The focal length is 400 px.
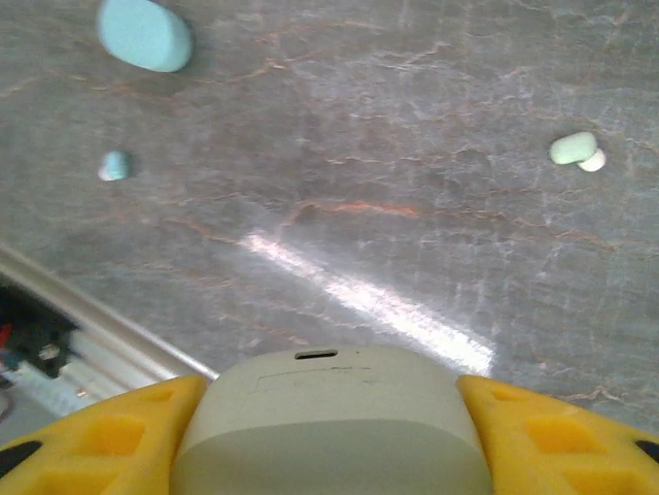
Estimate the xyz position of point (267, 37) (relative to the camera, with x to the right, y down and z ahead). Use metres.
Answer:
(-0.043, -0.132, 0.256)

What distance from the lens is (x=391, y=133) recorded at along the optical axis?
0.806ft

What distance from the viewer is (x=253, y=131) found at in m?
0.274

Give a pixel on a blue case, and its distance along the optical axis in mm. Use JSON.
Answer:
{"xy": [145, 32], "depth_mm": 255}

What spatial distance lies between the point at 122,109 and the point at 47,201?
121 millimetres

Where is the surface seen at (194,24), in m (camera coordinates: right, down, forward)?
(-0.095, -0.149, 0.270)

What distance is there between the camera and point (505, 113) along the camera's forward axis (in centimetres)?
22.4

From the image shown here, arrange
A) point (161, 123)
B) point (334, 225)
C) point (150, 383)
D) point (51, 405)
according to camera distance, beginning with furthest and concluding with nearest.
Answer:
point (51, 405) → point (150, 383) → point (161, 123) → point (334, 225)

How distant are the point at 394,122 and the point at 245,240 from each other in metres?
0.135

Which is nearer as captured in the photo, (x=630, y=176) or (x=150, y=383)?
(x=630, y=176)

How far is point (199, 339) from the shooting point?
331 mm

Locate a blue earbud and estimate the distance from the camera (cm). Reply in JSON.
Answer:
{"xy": [113, 164], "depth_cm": 30.3}

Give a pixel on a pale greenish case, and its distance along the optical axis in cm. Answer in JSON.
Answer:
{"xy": [330, 398], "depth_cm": 7.3}

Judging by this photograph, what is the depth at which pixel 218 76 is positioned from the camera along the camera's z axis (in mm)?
273

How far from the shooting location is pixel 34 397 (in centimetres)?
42.4

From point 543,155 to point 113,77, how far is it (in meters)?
0.302

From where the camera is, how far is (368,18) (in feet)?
0.771

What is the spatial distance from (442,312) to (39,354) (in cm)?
37.9

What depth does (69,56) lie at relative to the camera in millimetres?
308

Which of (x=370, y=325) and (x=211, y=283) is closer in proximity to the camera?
(x=370, y=325)

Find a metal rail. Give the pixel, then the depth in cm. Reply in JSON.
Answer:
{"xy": [93, 309], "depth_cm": 36.4}
